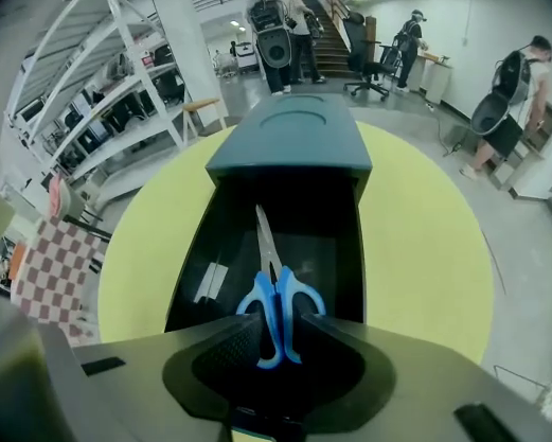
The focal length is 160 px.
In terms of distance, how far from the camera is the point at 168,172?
0.291 meters

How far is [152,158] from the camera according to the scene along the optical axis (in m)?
1.556

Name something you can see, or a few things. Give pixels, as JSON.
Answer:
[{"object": "box", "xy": [289, 135]}]

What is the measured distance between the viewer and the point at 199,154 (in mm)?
300

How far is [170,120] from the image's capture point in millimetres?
917

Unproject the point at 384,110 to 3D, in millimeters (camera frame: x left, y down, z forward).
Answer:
(-1125, -1197, 1320)

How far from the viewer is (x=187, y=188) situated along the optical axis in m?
0.252

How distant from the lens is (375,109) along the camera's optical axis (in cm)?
132.8

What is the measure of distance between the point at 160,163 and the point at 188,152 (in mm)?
1568

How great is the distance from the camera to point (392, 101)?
1389 mm

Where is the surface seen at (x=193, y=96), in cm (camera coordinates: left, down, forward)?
(71.7, -108.3, 112.4)

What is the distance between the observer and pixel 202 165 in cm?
27.6
